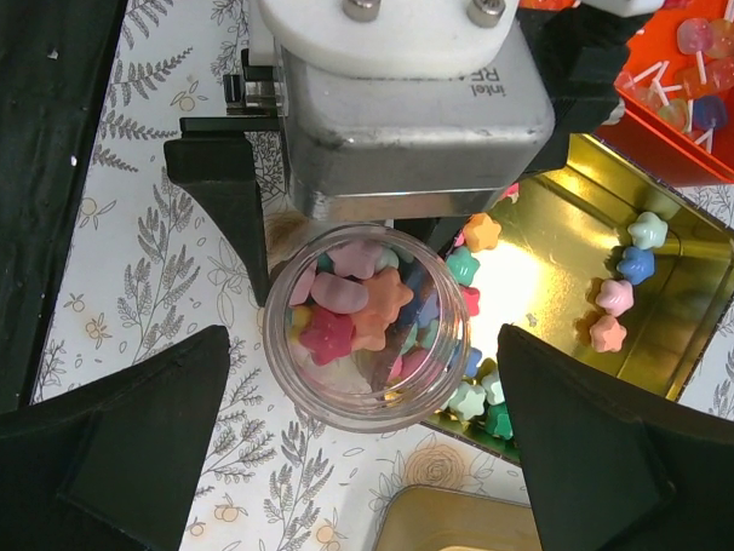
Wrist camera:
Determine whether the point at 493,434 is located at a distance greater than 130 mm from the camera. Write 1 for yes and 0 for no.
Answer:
1
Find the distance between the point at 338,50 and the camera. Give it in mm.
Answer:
66 mm.
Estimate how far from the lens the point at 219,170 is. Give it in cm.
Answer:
12.0 cm.
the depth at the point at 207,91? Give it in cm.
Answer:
24.8 cm.
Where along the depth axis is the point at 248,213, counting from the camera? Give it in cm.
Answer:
16.2 cm.
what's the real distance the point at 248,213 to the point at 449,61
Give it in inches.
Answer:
4.2 in.
